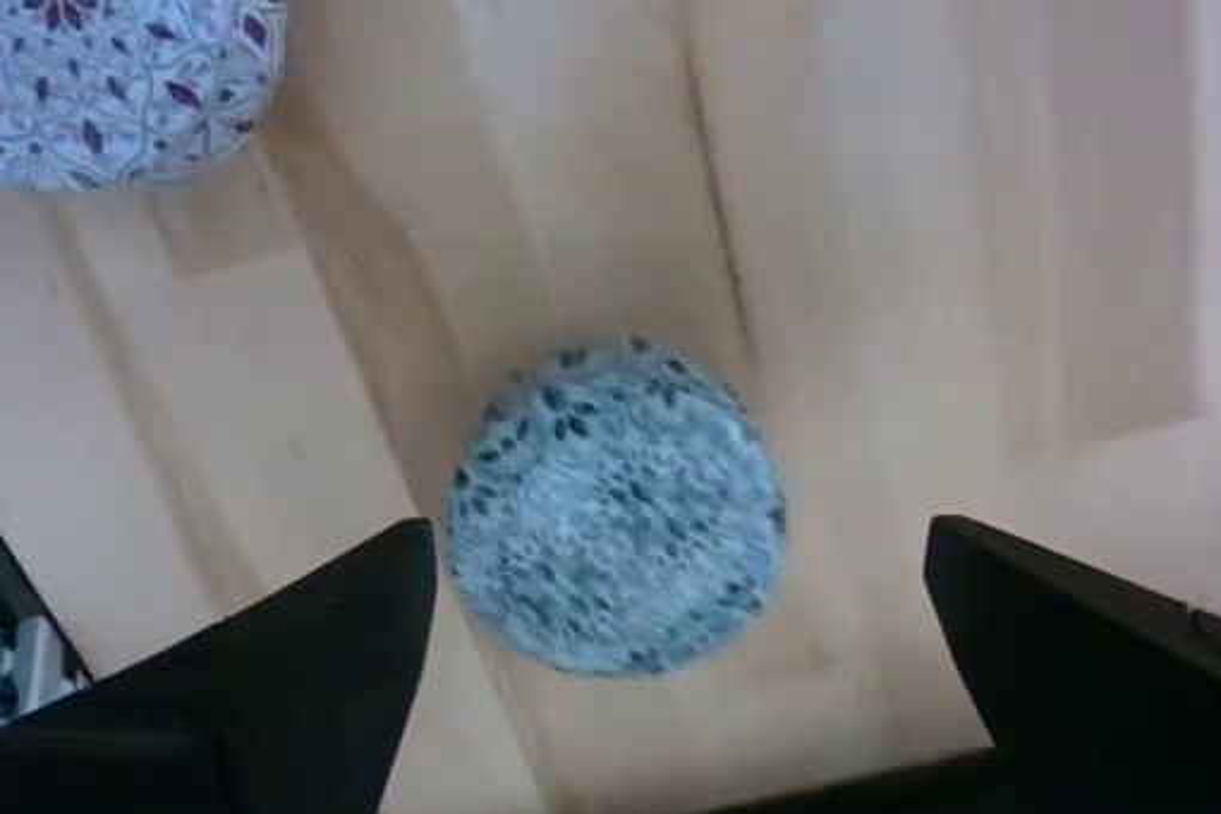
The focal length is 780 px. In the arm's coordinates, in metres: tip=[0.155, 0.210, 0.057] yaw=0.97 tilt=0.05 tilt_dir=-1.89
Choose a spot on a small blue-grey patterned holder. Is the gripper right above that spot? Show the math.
Small blue-grey patterned holder: pixel (621, 503)
Going straight down, the gripper lands at: (697, 474)
Gap right in the picture ≈ -0.013 m
Gap up in the picture ≈ -0.005 m
Picture right, in the arm's axes = (cos(yaw), sin(yaw)) = (cos(0.97), sin(0.97)) = (0.565, 0.825)
Picture up, in the arm's axes = (-sin(yaw), cos(yaw)) = (-0.825, 0.565)
Move = gap right × picture right + gap up × picture up = -0.013 × (0.565, 0.825) + (-0.005) × (-0.825, 0.565) = (-0.003, -0.014) m
New position = tip + move = (0.155, 0.210) + (-0.003, -0.014) = (0.152, 0.196) m
Distance to move = √((-0.003)² + (-0.014)²) = 0.014 m
Lined up (within 0.02 m)? 0.014 < 0.02, so yes
